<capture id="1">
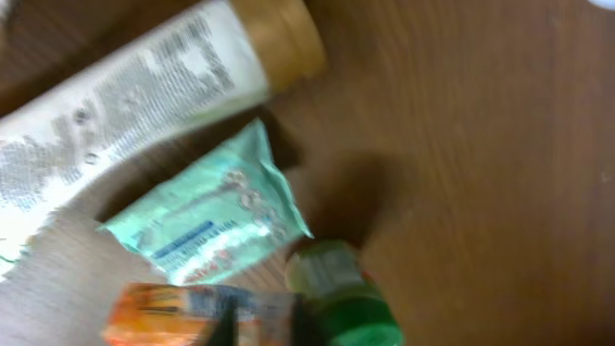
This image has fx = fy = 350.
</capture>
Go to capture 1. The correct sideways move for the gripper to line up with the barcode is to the left.
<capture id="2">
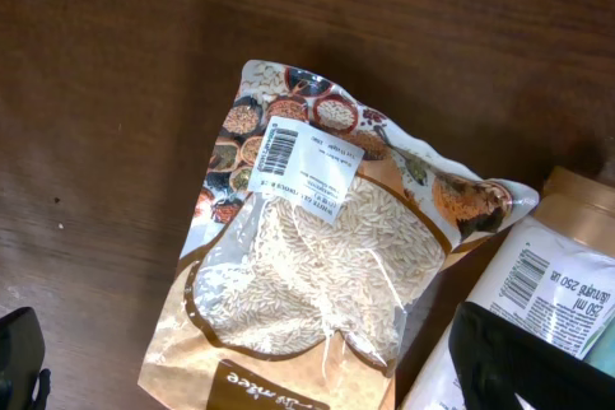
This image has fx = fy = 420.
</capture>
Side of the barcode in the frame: right.
